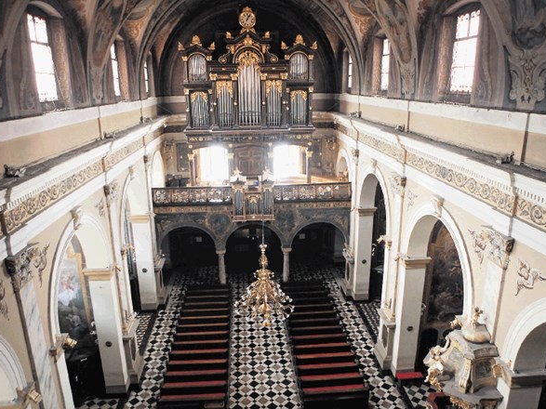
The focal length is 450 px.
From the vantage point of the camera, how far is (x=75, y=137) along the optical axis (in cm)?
973

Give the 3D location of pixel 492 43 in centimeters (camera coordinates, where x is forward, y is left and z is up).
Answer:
(800, -386, 284)

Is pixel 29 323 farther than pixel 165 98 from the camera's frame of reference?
No

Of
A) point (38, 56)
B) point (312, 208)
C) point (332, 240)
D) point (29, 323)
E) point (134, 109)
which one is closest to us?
point (29, 323)

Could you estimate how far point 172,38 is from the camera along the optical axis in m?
19.4

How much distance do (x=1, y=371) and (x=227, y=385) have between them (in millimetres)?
6497

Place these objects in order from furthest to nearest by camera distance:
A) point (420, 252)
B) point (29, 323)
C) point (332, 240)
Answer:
point (332, 240)
point (420, 252)
point (29, 323)

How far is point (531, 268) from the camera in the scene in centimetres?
682

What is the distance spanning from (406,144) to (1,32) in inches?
341

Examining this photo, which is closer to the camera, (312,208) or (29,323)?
(29,323)

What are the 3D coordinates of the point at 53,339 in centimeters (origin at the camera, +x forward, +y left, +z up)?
(818, 399, -246)

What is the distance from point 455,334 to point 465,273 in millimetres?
2447

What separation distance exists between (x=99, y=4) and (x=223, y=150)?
1203 cm

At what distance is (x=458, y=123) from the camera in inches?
357

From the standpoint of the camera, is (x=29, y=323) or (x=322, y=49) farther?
(x=322, y=49)

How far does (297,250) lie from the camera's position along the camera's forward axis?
22500 millimetres

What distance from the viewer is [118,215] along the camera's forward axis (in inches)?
496

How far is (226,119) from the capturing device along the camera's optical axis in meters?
18.8

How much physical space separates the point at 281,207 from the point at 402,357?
7.67m

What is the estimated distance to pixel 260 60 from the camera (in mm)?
18167

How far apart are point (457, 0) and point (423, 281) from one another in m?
7.01

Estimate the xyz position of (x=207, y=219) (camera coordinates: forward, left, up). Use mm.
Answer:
(18377, 2652, -624)

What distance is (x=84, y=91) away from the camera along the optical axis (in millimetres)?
10404
